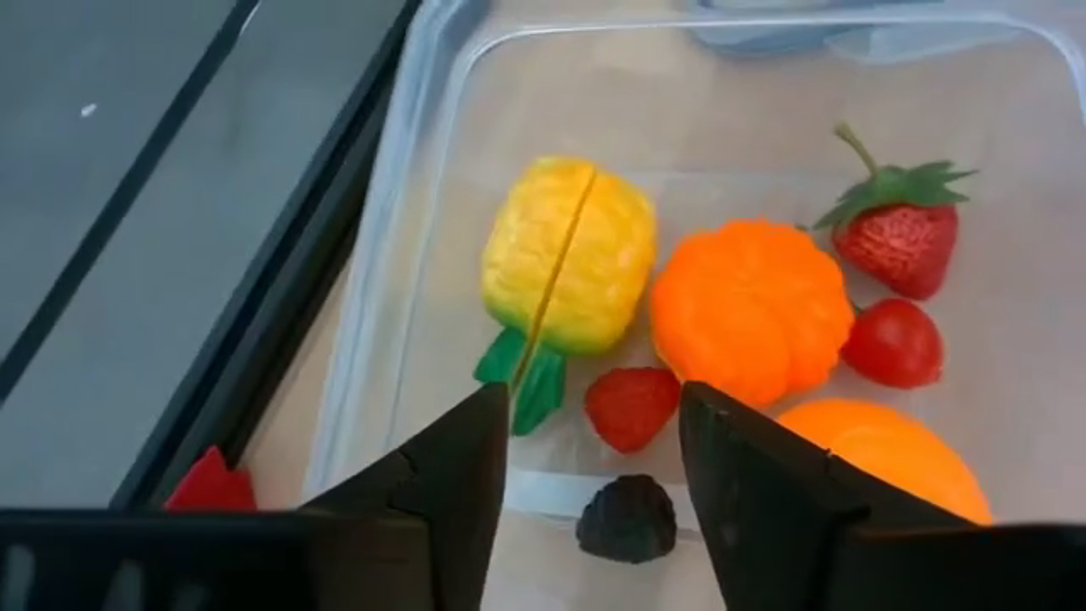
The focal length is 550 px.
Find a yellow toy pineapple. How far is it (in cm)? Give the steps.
Pixel: (570, 246)
Edge pixels: (516, 398), (601, 171)
Size in the image = √((601 − 516)² + (398 − 171)²) = 242 px
True size ≈ 6.5 cm
Distance from the camera = focal length × true size / size in the image = 550 × 6.5 / 242 = 14.8 cm
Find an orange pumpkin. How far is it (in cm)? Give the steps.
Pixel: (752, 308)
Edge pixels: (660, 273), (842, 343)
Size in the image = √((842 − 660)² + (343 − 273)²) = 195 px
True size ≈ 4.8 cm
Distance from the camera = focal length × true size / size in the image = 550 × 4.8 / 195 = 13.5 cm
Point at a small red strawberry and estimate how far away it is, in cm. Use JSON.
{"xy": [891, 221], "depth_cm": 14.6}
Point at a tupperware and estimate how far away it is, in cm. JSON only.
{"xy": [594, 78], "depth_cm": 20.9}
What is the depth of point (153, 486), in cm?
17.0
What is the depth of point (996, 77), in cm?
18.4
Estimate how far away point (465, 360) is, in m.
0.184
